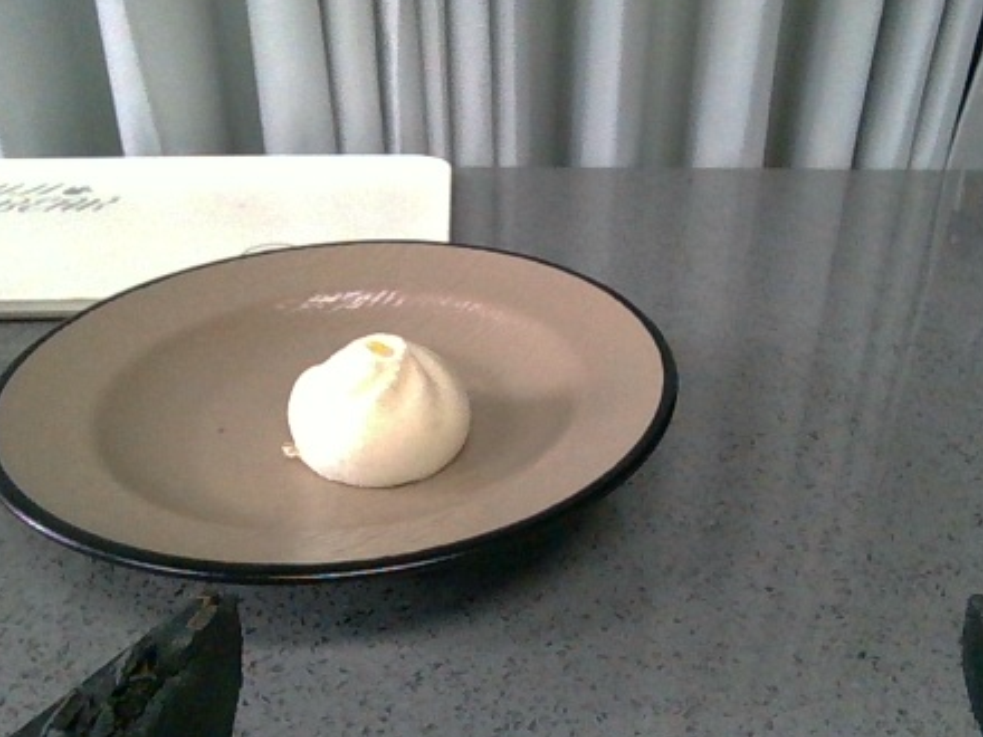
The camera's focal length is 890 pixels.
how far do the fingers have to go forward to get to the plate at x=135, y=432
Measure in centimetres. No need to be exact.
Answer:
~18 cm
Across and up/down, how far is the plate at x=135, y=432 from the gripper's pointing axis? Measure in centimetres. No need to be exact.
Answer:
Left by 14 cm / down by 9 cm
